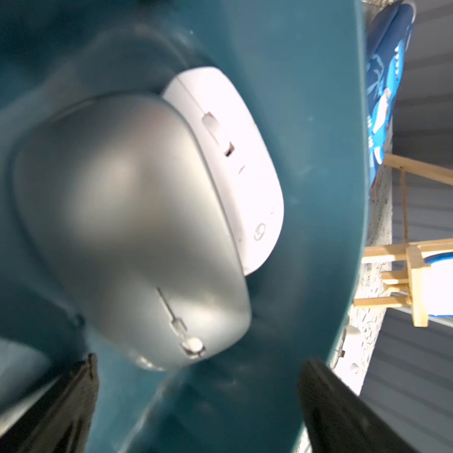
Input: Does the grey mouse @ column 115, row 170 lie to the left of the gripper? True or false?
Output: true
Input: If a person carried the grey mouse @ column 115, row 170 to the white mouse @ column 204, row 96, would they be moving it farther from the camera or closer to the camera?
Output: farther
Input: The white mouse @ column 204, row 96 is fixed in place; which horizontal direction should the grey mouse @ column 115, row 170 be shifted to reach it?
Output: right
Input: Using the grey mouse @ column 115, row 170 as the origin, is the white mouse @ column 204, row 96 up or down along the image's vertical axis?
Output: up
